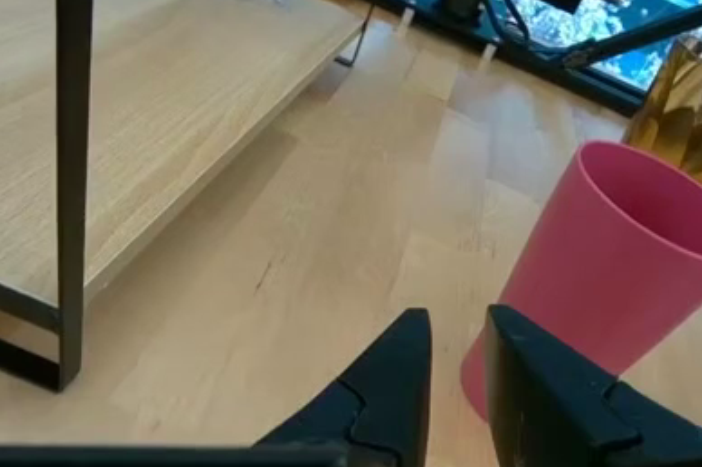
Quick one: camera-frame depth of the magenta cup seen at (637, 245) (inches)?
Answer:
8.1 inches
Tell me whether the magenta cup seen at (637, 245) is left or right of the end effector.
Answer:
right
